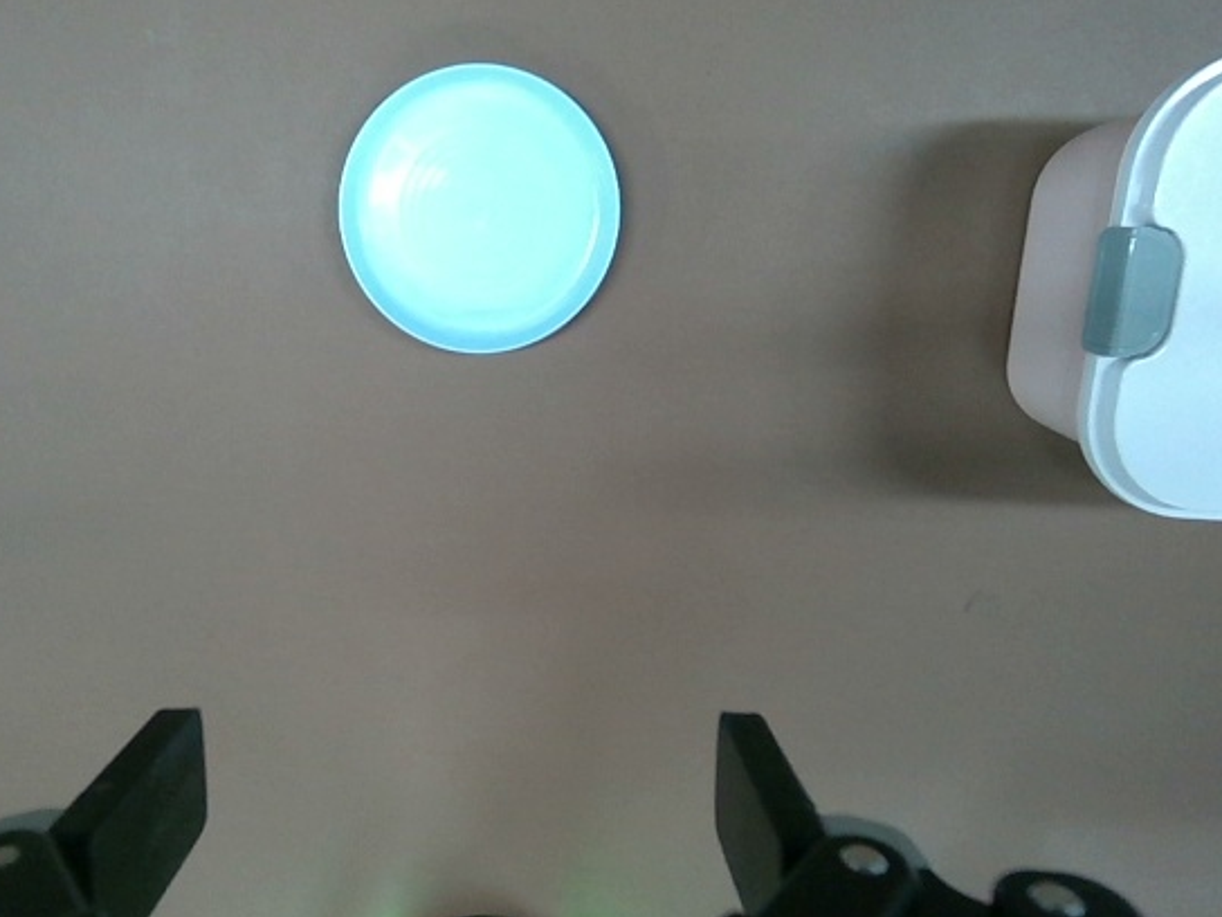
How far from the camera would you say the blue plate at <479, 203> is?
Close to 583 millimeters.
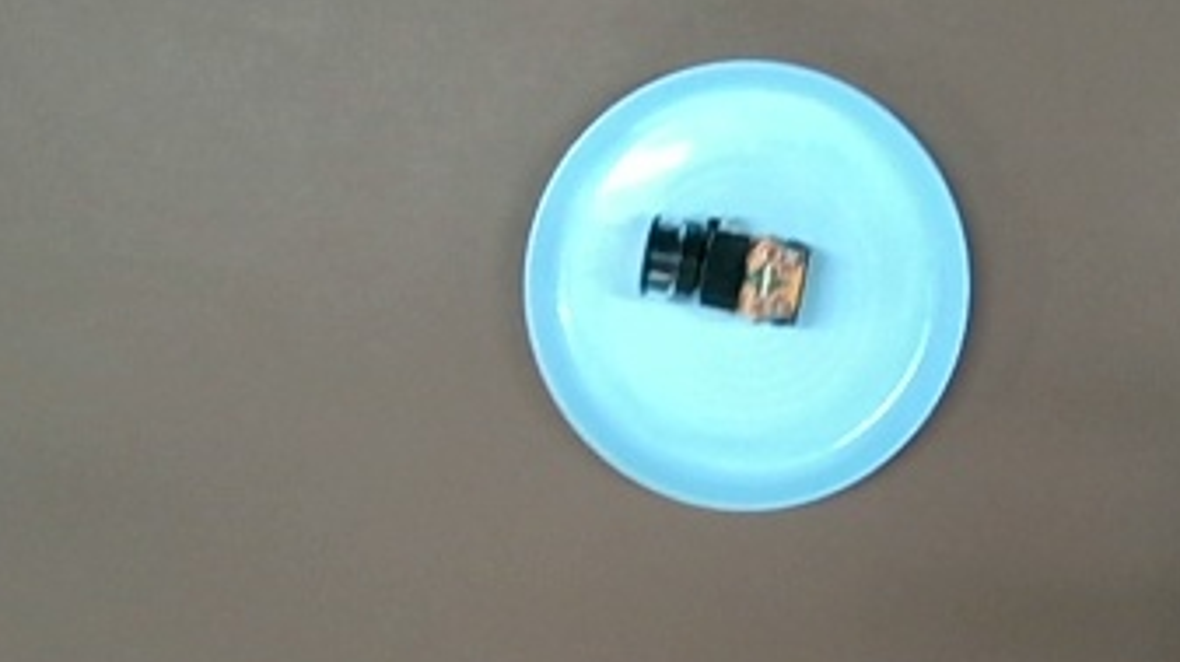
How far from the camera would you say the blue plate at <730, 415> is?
Close to 591 millimeters.
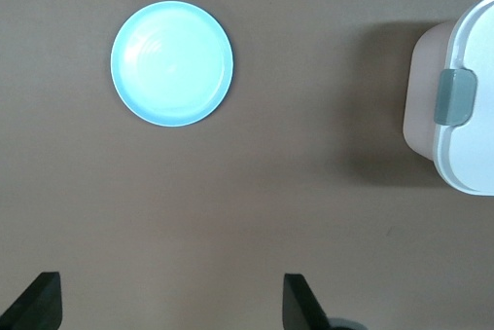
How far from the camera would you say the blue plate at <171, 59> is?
Close to 580 millimeters.
